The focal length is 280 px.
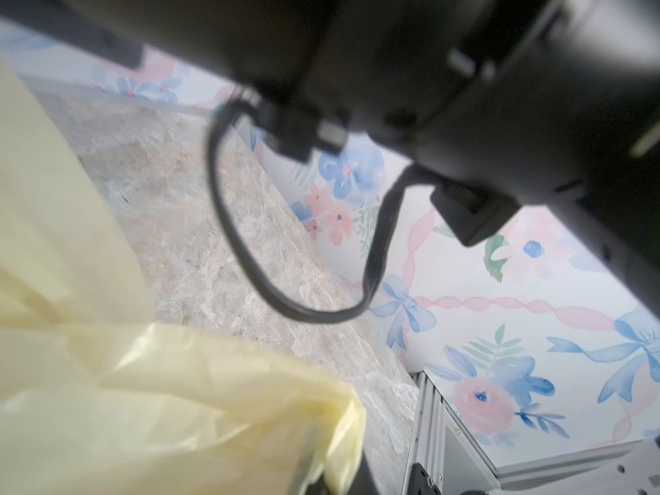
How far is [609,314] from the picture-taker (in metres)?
0.47

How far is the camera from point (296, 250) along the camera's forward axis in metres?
0.56

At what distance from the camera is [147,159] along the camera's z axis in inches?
16.69

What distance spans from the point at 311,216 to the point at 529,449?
0.70 meters

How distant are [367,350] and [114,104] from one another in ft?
1.91

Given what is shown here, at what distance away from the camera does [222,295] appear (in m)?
0.37

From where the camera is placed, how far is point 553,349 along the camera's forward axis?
0.52m

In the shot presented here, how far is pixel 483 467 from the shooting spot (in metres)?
0.61

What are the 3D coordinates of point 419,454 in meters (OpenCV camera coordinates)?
(0.162, 0.349, 0.487)

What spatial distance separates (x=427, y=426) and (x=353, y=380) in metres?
0.21

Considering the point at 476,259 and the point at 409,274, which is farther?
the point at 409,274

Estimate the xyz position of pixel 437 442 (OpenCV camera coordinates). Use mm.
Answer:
(216, 367, 543)

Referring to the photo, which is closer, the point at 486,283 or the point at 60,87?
the point at 60,87

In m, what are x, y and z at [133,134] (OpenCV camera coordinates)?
(-0.300, -0.162, 0.433)

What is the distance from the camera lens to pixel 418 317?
62.5 centimetres

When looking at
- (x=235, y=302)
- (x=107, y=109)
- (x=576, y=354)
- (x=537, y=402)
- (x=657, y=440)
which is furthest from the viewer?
(x=537, y=402)

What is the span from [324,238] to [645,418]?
69.9cm

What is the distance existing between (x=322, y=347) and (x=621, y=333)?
0.53m

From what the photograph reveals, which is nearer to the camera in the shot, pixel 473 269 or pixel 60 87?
pixel 60 87

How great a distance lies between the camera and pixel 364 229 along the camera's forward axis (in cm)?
62.7

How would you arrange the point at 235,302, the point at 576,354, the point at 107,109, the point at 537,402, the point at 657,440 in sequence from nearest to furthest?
1. the point at 657,440
2. the point at 235,302
3. the point at 107,109
4. the point at 576,354
5. the point at 537,402

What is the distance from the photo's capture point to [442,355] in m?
0.62

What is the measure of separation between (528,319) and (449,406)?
27.7 centimetres
